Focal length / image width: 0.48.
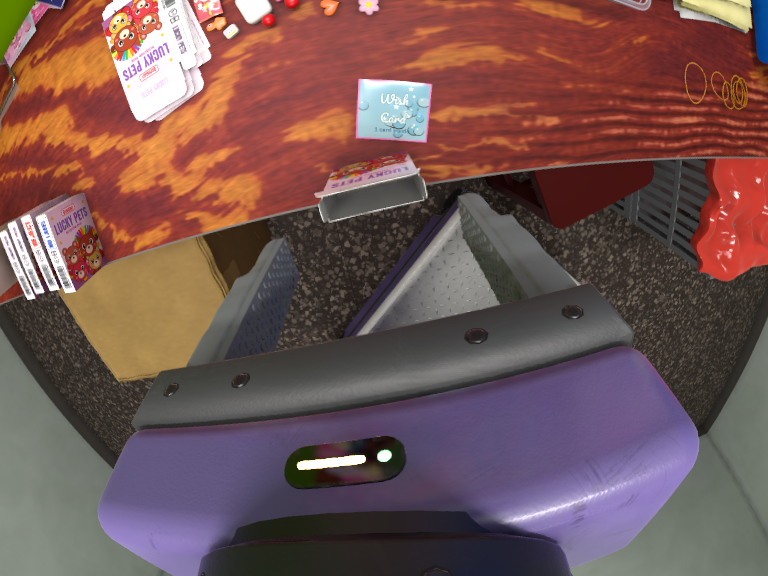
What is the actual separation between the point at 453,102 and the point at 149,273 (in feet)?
2.557

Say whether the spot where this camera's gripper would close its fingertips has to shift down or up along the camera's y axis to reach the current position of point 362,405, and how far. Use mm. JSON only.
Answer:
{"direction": "down", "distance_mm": 47}

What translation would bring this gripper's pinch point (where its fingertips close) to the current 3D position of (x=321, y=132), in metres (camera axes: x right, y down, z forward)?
(-0.049, -0.107, 0.107)

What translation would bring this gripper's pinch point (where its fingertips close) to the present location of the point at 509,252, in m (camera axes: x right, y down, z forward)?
(0.046, 0.014, -0.069)

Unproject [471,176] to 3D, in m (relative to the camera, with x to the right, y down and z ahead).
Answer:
(0.079, -0.101, 0.315)

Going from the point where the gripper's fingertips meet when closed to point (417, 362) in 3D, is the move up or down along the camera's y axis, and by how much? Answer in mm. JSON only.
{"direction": "down", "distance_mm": 40}

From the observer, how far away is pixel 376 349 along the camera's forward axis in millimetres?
73

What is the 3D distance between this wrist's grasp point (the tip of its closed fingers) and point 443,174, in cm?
16.1

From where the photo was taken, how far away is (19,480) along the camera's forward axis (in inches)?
40.60

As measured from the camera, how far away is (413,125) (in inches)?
11.36

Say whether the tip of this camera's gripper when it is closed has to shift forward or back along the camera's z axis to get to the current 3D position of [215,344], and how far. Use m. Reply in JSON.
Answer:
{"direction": "back", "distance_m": 0.076}

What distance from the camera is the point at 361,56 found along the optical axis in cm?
25.8

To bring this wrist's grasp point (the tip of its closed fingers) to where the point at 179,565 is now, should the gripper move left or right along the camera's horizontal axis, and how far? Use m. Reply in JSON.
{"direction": "left", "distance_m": 0.035}

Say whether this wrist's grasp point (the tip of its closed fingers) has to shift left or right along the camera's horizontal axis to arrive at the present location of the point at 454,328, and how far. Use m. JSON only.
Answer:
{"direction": "right", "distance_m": 0.019}

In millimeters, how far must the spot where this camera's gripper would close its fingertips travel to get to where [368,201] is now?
85

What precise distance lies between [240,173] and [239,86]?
8.0 cm

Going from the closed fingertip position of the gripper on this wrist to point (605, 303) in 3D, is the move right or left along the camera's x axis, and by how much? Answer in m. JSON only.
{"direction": "right", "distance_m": 0.051}

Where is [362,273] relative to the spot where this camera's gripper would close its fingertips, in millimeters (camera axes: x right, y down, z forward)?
(-66, -22, 1017)

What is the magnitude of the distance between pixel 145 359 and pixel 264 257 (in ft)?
3.207

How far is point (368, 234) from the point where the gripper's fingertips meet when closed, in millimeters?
959
